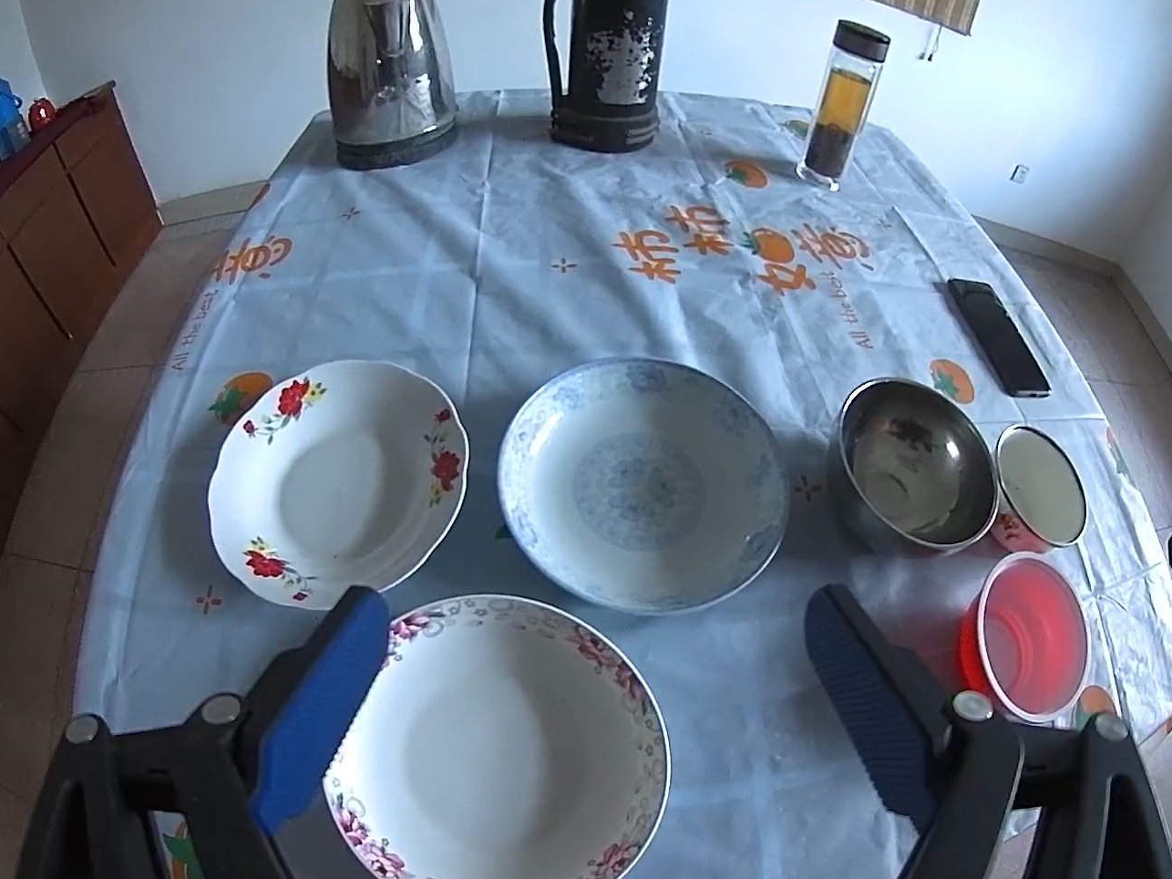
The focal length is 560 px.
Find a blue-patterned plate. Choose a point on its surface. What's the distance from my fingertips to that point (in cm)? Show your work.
Where the fingertips would meet: pixel (592, 583), depth ≈ 13.1 cm
Blue-patterned plate: pixel (642, 483), depth ≈ 35.1 cm
Forward = object depth - fingertip depth = 35.1 - 13.1 = 22.0 cm
Right of the fingertips ≈ 3.1 cm
Down from the fingertips ≈ -0.6 cm
Total distance = √(forward² + right² + down²) = √(22.0² + 3.1² + (-0.6)²) = 22.2 cm
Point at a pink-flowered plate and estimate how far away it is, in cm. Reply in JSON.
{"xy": [338, 479], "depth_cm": 33.9}
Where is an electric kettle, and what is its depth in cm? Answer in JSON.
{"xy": [389, 72], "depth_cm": 49.0}
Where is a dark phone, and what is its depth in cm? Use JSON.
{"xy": [976, 302], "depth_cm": 49.4}
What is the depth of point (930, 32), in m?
1.364
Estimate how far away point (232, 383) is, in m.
0.383
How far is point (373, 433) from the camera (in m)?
0.359
